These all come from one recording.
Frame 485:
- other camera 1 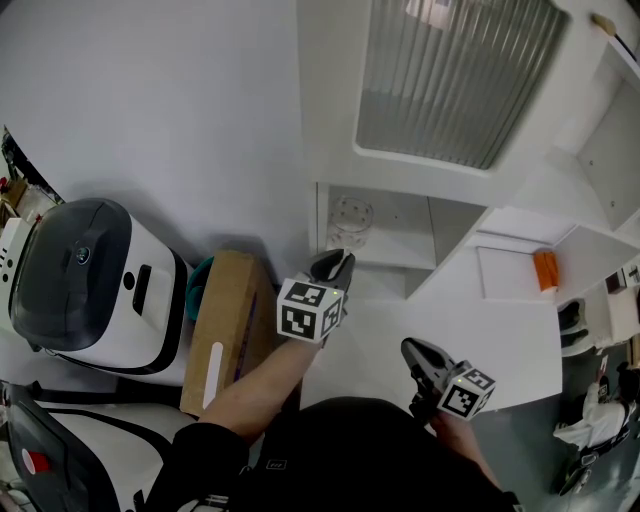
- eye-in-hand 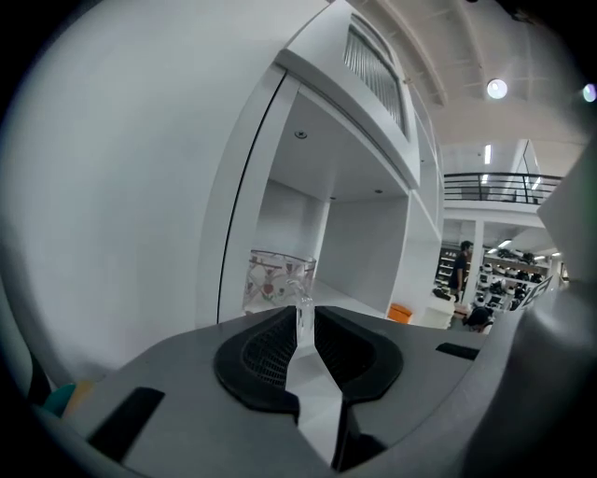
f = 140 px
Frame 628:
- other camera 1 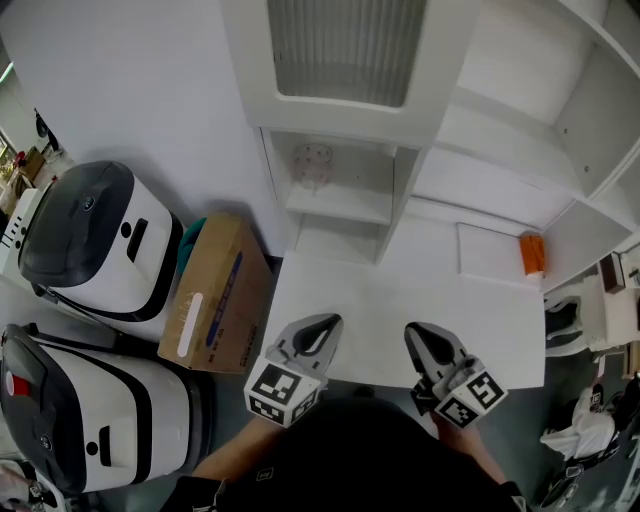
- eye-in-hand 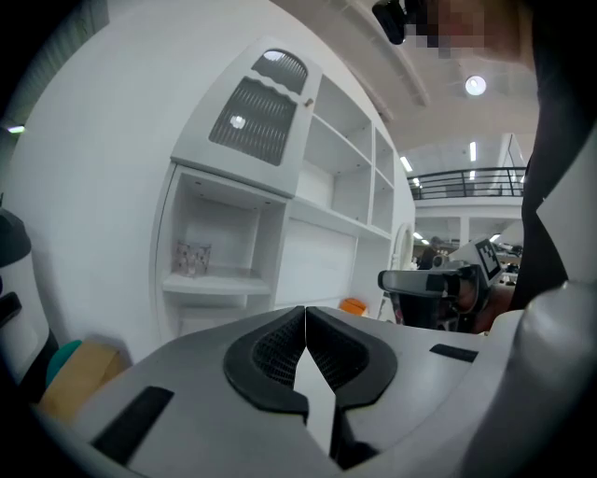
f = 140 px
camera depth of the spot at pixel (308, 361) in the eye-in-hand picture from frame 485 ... 0.334 m
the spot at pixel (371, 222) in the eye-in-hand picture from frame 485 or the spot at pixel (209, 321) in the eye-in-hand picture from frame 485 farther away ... The spot at pixel (371, 222) in the eye-in-hand picture from frame 485
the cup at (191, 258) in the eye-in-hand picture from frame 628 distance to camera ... 0.293 m
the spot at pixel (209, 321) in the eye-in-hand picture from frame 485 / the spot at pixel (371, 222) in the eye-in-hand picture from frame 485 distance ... 0.321 m
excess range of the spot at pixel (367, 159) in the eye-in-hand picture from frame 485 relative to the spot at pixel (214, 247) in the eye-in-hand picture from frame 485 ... 0.090 m
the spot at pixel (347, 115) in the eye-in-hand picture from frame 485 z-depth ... 0.119 m
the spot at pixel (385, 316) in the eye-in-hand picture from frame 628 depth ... 1.166 m
